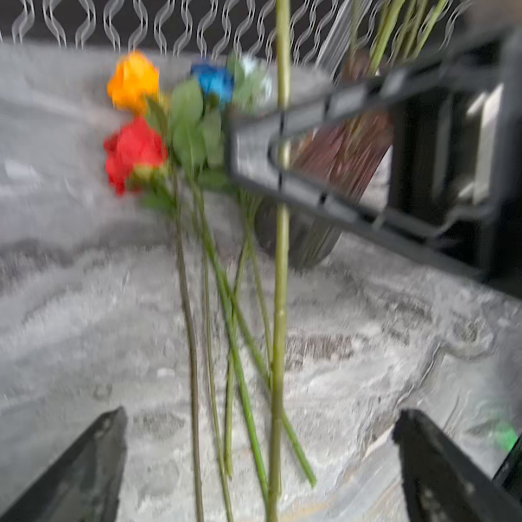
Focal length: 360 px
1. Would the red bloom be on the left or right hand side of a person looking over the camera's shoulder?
left
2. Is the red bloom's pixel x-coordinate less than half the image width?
yes
